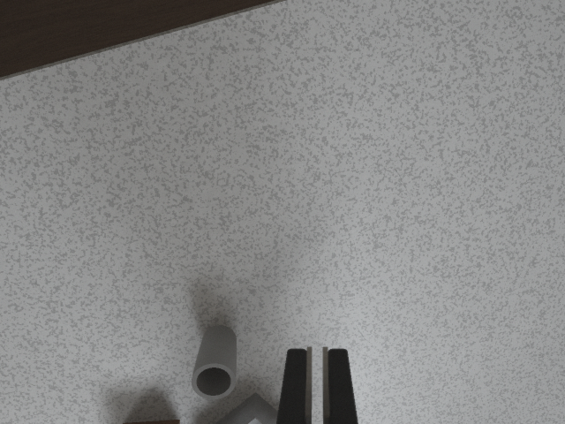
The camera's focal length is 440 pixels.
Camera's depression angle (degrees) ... 71 degrees
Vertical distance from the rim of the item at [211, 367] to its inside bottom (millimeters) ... 45 mm
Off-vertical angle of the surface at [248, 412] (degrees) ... 0 degrees
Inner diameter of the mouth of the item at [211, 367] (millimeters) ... 24 mm
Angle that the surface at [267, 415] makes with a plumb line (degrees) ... 0 degrees
